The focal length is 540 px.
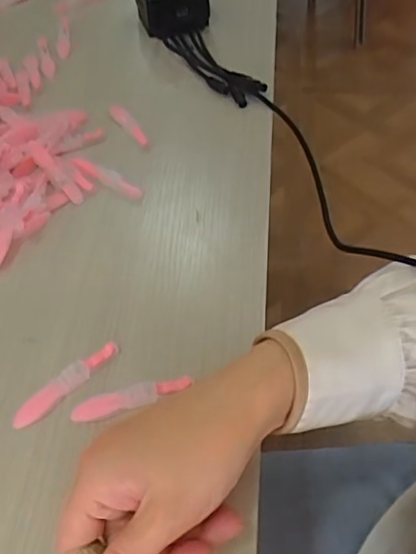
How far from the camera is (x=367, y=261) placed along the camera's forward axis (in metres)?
1.41

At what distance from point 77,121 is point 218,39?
0.725 feet

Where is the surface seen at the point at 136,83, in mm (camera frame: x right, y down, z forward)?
(-77, -209, 579)

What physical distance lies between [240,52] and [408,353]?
0.44 m

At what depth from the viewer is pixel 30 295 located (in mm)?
410

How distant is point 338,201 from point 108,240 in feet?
3.42

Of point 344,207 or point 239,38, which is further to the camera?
point 344,207

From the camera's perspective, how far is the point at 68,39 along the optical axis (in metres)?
0.64

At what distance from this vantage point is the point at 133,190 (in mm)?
467

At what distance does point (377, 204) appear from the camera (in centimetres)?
141.6

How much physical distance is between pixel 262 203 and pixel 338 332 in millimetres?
172

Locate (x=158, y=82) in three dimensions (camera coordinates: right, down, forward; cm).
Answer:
(-5.3, -20.9, 57.5)

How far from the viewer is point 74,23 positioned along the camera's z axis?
2.198ft

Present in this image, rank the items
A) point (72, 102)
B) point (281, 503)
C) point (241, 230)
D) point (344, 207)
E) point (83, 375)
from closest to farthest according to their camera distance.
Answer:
1. point (83, 375)
2. point (241, 230)
3. point (281, 503)
4. point (72, 102)
5. point (344, 207)

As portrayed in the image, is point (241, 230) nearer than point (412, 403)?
No

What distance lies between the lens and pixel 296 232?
1.34 metres

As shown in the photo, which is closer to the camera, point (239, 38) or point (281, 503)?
point (281, 503)

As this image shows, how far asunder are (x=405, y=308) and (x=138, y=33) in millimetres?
478

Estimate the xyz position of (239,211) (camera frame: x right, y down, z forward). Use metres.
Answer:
(0.026, -0.054, 0.444)

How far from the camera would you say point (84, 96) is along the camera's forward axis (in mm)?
562

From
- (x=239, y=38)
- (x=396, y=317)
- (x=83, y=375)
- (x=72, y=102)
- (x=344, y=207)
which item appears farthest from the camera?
(x=344, y=207)

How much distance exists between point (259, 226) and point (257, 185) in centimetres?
4.4

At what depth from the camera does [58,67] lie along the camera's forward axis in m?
0.61
